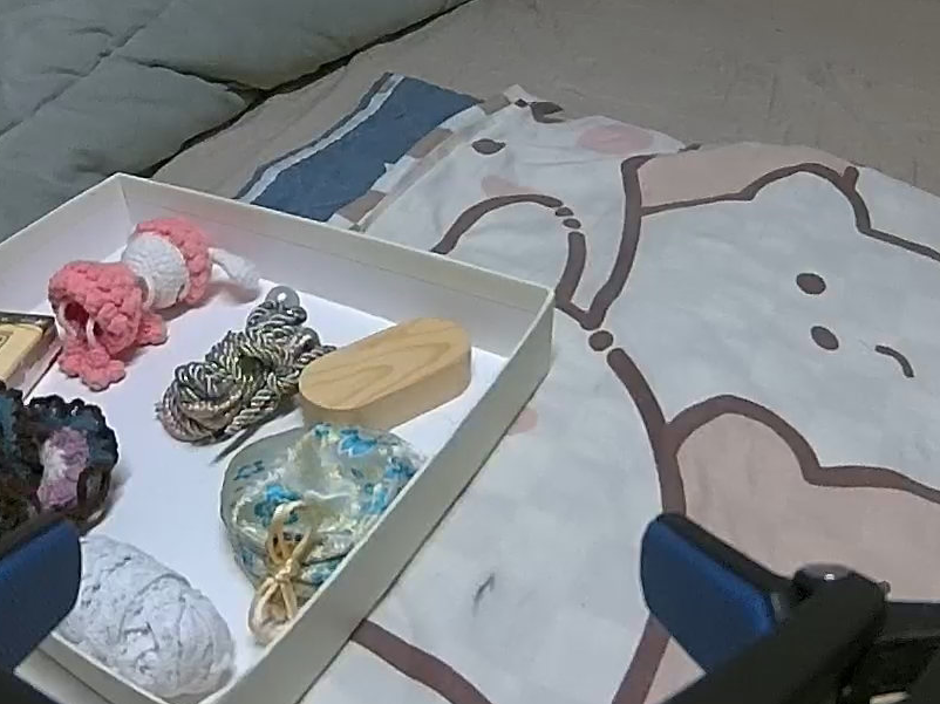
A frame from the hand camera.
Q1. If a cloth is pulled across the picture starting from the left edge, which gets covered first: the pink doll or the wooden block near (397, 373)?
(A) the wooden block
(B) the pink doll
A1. B

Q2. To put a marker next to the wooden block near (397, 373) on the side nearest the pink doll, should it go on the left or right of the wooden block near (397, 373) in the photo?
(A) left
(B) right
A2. A

